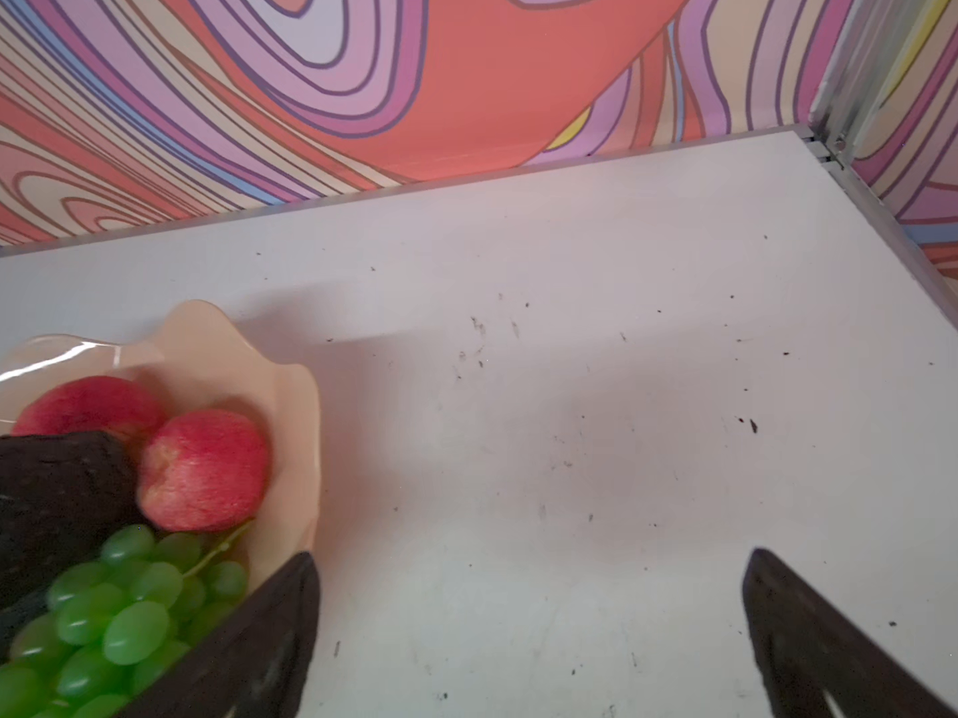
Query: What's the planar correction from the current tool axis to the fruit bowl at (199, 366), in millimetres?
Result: 190 mm to the left, 55 mm down
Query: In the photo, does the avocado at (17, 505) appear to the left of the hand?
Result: yes
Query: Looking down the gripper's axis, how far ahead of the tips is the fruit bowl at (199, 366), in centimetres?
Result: 16.5 cm
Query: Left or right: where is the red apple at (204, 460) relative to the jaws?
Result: left
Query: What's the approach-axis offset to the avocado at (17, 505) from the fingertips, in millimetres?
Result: 68 mm
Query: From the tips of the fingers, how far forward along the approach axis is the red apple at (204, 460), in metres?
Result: 0.102 m
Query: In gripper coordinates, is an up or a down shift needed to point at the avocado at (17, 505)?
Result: down
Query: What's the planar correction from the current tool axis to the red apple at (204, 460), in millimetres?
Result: 151 mm to the left, 65 mm down
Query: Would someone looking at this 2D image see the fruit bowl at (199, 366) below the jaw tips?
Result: no
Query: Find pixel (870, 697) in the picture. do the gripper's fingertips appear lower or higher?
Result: higher
